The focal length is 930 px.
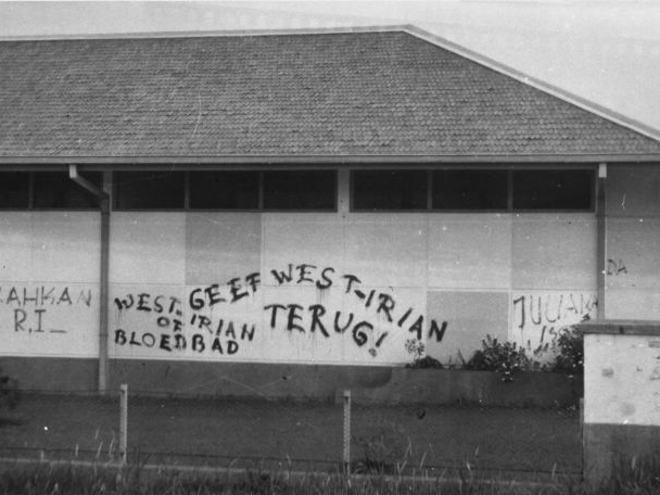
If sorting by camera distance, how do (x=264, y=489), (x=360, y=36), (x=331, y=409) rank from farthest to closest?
(x=360, y=36)
(x=331, y=409)
(x=264, y=489)

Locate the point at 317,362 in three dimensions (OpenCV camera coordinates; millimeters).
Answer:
(-172, 1572, 12780)

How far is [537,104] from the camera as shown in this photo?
42.0 feet

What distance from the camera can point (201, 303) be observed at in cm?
1300

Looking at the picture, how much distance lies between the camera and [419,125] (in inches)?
493

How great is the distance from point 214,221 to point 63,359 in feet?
9.65

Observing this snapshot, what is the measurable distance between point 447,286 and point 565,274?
1555mm

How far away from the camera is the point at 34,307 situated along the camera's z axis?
13239 mm

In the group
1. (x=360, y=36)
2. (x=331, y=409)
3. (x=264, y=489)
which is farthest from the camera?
(x=360, y=36)

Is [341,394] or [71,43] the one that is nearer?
[341,394]

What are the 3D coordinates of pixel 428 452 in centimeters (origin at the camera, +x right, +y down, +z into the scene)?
(94, 196, 896)

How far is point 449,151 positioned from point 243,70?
396 cm

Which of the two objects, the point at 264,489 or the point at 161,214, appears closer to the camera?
the point at 264,489

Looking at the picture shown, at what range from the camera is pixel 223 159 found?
1205 cm

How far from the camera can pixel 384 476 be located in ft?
23.5

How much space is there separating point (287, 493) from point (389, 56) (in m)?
8.95

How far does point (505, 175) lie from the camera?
12.5m

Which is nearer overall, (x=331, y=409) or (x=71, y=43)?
(x=331, y=409)

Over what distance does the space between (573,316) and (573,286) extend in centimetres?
40

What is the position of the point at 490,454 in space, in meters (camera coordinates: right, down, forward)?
(1.52, 1.96, 8.87)

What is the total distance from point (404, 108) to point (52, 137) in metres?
4.90

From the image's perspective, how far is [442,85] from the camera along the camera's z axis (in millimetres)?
13480

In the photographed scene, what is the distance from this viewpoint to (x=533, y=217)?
12.5 meters
